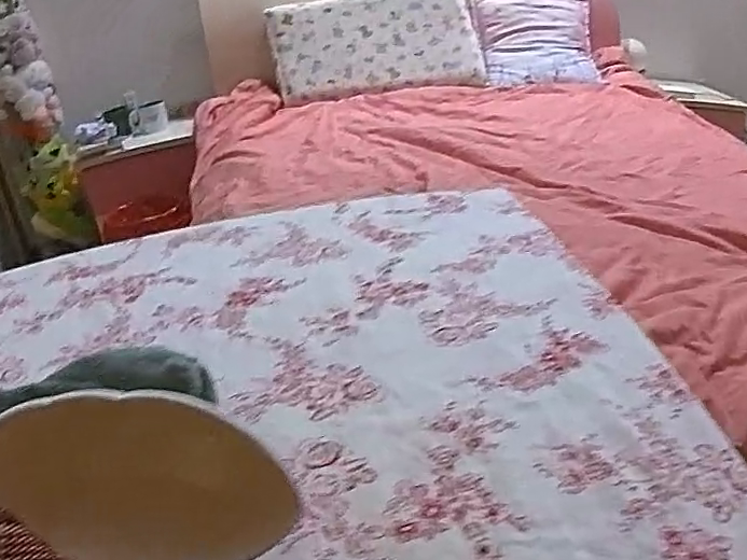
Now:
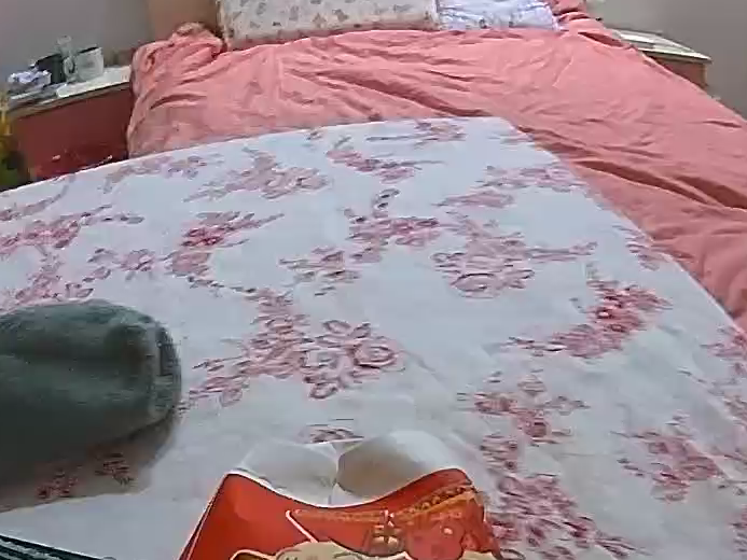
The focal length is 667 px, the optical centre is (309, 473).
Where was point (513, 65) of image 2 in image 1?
[556, 121]
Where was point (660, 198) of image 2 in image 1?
[685, 250]
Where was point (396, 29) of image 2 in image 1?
[445, 86]
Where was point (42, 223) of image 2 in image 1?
[114, 281]
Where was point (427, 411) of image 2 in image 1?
[393, 430]
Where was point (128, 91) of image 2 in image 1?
[191, 145]
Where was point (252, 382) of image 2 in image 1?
[270, 409]
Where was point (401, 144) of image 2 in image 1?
[411, 217]
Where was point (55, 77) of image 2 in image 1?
[121, 129]
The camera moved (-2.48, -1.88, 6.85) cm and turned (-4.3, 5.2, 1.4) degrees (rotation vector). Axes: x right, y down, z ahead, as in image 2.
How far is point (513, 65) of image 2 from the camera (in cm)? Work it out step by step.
Match in image 1: (556, 121)
Lens distortion: too large to triangulate
Estimated depth ~ 137.0 cm
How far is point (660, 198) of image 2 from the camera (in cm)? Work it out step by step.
Match in image 1: (685, 250)
Lens distortion: too large to triangulate
Estimated depth ~ 82.1 cm
